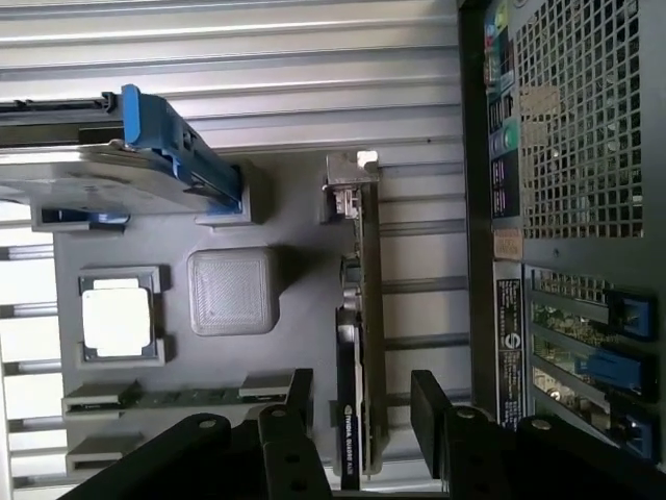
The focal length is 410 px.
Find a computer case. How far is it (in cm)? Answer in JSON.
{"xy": [562, 125], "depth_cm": 18.3}
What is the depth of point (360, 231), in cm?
19.7
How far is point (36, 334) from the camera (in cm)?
27.9
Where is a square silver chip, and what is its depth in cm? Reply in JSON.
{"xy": [118, 317], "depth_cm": 26.1}
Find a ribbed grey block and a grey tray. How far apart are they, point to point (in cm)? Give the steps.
Ribbed grey block: pixel (233, 289), depth ≈ 13.5 cm
Grey tray: pixel (302, 261), depth ≈ 27.3 cm
Difference in the image plane ≈ 1.4 cm
Depth difference = 27.3 − 13.5 = 13.8 cm
Straight-line distance = √(difference in the image plane² + depth difference²) = √(1.4² + 13.8²) = 13.9 cm
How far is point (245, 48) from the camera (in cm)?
27.7
